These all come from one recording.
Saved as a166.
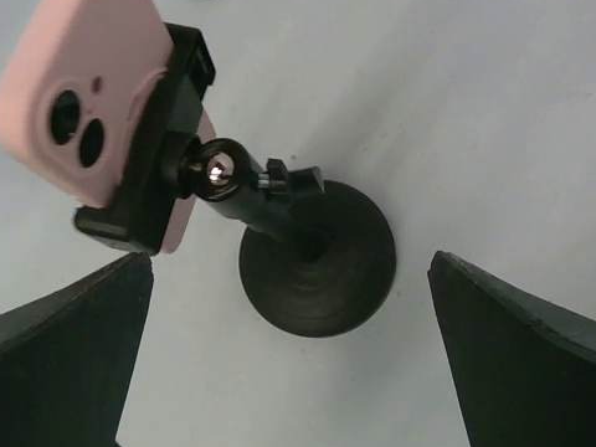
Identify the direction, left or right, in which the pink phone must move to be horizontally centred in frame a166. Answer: Right.
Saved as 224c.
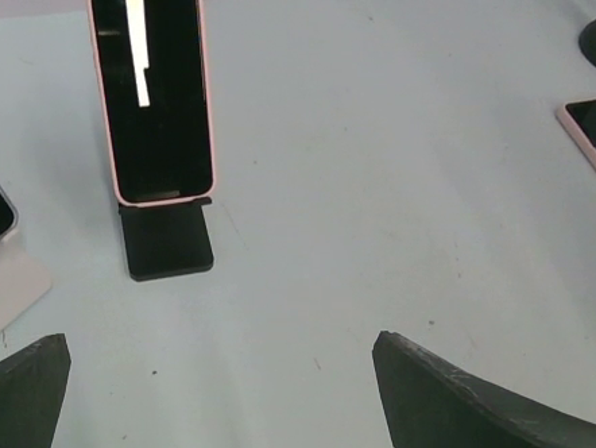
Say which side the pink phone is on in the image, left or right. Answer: Left.
